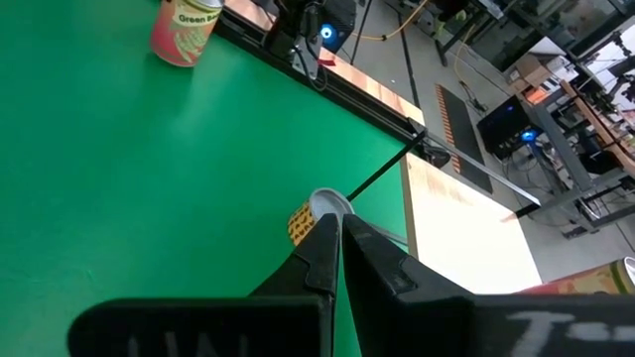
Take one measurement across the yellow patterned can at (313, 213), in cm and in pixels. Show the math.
Real span ≈ 7.9 cm
Edge pixels: (288, 226), (345, 199)
Apparent span = √((345 − 288)² + (226 − 199)²) = 63 px
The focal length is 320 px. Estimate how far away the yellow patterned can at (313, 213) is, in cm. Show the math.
Distance from the camera = focal length × real span / apparent span = 320 × 7.9 / 63 = 40.1 cm
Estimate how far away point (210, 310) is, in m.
0.034
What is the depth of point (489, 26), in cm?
438.1
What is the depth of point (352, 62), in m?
2.718
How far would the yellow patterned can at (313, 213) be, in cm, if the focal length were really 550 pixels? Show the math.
Distance from the camera = focal length × real span / apparent span = 550 × 7.9 / 63 = 69.0 cm
